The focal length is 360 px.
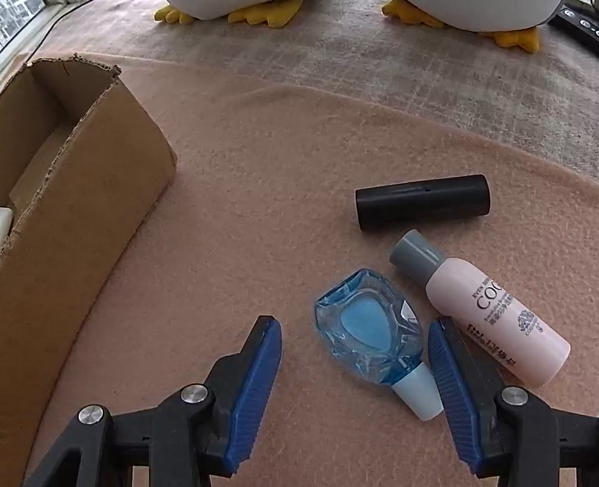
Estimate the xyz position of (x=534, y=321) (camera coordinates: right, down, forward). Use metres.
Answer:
(0.075, 0.026, 0.098)

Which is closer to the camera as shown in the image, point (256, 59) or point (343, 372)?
point (343, 372)

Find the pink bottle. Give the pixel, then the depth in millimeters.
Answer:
[494,321], 101 millimeters

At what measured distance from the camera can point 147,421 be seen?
0.075 m

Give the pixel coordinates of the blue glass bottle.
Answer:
(367, 337)

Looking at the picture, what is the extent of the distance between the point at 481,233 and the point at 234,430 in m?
0.115

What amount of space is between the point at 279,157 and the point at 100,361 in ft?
0.434

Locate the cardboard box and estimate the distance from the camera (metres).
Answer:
(74,198), 0.127 metres

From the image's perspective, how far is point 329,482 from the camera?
0.360 feet

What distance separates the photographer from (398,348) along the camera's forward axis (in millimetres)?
110

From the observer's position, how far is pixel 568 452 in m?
0.053

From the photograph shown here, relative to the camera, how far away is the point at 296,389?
127 mm

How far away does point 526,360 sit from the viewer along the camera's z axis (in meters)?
0.093

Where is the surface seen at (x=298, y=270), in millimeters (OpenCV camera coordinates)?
(0, 11, 145)

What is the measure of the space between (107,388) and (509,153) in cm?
21.4

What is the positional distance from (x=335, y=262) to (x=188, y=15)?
254 millimetres

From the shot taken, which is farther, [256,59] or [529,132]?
[256,59]

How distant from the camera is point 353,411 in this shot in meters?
0.118

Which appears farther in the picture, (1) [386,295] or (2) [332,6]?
(2) [332,6]

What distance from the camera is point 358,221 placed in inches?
5.79
